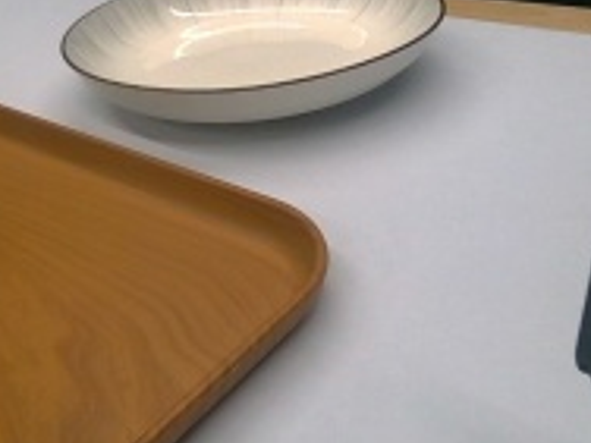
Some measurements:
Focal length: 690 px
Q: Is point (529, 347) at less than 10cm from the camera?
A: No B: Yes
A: A
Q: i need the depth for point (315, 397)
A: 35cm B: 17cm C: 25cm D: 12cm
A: B
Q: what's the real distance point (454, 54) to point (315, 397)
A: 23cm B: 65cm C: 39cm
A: A
